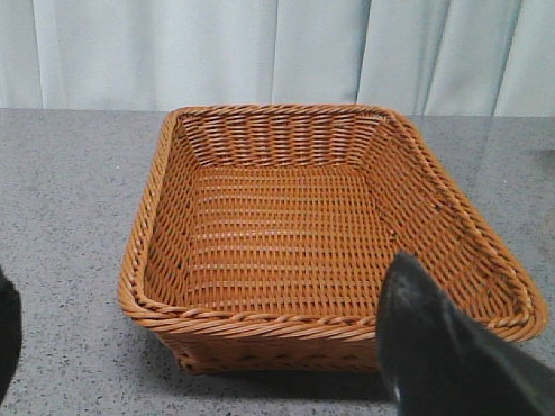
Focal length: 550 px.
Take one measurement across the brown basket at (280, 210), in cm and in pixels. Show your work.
Real size ≈ 24.3 cm
Edges: (129, 241), (494, 233)
Size in the image = √((494 − 129)² + (241 − 233)²) = 365 px
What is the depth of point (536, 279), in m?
0.436
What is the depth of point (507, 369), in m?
0.072
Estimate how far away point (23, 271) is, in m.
0.440
